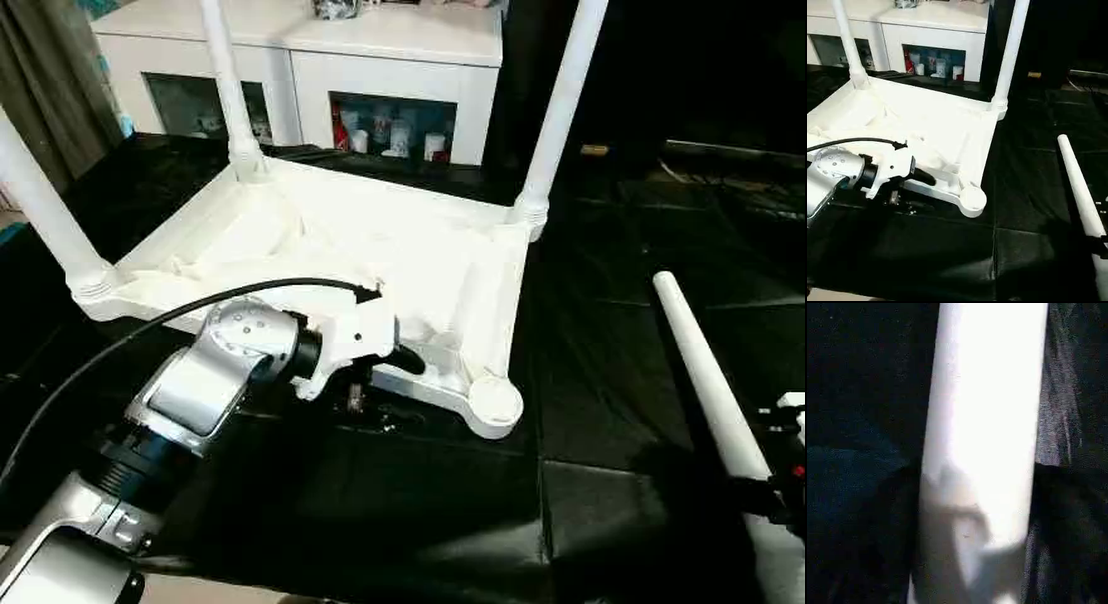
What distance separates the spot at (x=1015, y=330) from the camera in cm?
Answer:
8.7 centimeters
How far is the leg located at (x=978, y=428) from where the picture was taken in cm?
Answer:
8.5 centimeters
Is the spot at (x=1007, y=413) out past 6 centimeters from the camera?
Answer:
yes
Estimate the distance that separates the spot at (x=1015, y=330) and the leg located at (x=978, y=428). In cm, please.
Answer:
3.8 centimeters
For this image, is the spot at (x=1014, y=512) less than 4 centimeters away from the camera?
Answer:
no
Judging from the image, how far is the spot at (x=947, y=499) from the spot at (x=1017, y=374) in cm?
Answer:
5.0 centimeters
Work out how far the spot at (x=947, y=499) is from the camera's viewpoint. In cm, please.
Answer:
8.5 centimeters
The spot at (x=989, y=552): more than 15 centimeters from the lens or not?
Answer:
no
